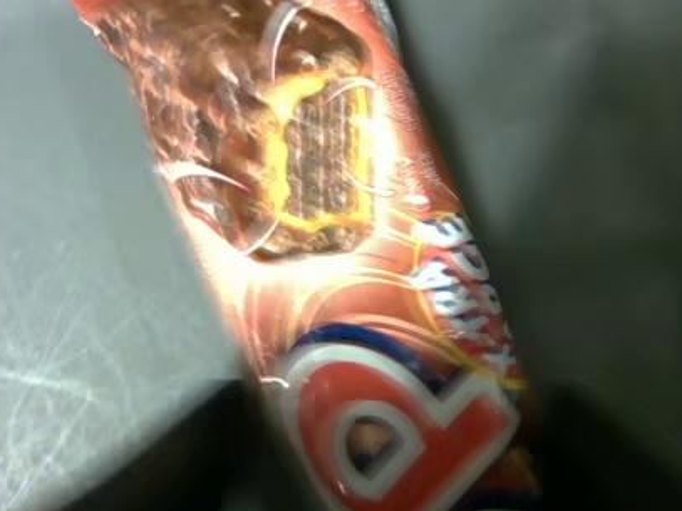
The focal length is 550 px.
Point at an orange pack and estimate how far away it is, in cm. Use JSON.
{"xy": [232, 7], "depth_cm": 8.9}
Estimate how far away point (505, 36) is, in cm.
10.9
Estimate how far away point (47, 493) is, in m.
0.090
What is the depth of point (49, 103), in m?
0.092
